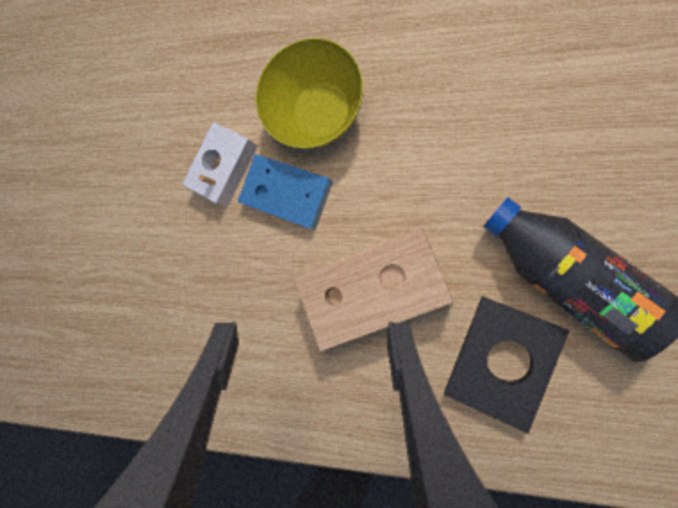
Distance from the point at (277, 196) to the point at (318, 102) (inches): 4 inches
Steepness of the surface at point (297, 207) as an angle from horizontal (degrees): 1 degree
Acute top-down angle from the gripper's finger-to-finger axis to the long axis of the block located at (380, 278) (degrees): 21 degrees
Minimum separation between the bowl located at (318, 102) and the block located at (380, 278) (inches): 4 inches
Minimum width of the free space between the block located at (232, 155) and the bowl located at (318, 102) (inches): 1 inch
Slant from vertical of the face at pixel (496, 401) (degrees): 90 degrees
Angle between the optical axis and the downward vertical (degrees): 14 degrees
